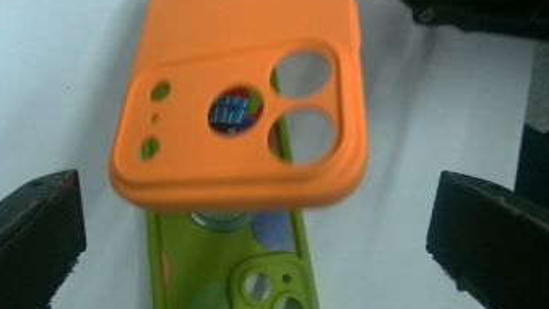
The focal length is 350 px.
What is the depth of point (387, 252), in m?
0.187
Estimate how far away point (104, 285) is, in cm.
16.2
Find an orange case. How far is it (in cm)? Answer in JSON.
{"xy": [237, 15], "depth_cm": 11.4}
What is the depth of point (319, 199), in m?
0.082
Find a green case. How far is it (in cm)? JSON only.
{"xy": [234, 298], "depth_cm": 15.6}
